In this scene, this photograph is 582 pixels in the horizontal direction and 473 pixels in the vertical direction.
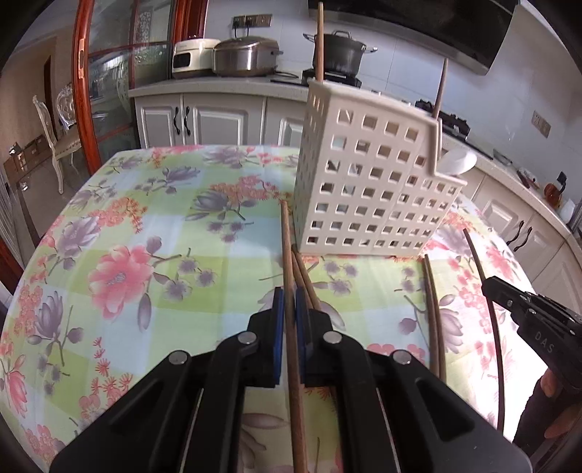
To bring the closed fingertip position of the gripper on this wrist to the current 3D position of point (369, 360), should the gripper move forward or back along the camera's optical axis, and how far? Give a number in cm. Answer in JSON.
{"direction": "back", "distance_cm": 6.5}

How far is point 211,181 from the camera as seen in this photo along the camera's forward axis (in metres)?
0.290

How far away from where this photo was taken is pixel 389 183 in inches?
6.14

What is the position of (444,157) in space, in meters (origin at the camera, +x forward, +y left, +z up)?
(0.173, -0.153, 0.081)

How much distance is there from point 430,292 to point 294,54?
1.262 meters

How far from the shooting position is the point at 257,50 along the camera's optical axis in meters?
0.706

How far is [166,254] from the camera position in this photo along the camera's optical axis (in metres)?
0.192

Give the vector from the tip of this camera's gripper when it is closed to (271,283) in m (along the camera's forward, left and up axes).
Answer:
(0.057, 0.015, -0.002)

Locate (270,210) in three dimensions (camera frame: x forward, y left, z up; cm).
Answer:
(25.8, 2.2, 3.4)

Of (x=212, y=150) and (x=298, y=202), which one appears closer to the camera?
(x=298, y=202)

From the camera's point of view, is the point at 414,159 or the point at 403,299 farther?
the point at 403,299

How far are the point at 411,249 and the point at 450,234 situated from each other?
0.136m

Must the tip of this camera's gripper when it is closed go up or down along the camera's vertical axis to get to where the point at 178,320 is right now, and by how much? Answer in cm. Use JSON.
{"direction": "down", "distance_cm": 2.7}

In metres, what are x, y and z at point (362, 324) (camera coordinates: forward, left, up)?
(0.168, -0.059, -0.069)

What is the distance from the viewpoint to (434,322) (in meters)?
0.168

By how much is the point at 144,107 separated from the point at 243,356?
3.900 feet

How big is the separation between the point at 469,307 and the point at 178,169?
0.438 meters

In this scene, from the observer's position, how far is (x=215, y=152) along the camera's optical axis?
0.357 metres

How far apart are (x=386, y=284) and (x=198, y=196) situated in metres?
0.237

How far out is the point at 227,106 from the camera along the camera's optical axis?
672 mm

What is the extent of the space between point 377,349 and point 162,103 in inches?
43.21

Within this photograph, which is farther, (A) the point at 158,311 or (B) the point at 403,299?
(B) the point at 403,299

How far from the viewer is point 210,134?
0.776 metres

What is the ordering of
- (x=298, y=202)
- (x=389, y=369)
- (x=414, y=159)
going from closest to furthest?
(x=389, y=369)
(x=414, y=159)
(x=298, y=202)

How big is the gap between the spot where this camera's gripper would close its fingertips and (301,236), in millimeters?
77

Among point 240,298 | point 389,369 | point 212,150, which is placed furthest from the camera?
point 212,150

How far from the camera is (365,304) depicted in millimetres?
182
